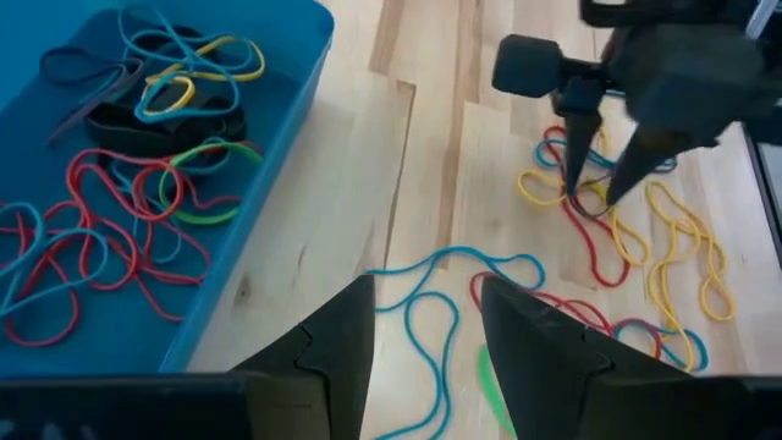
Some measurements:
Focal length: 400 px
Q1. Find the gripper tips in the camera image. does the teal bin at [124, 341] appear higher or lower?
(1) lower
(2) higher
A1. 1

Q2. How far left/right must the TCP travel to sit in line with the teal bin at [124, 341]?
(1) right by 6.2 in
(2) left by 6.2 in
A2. 2

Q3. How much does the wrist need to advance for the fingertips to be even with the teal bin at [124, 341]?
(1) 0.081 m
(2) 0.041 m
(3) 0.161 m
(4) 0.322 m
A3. 1

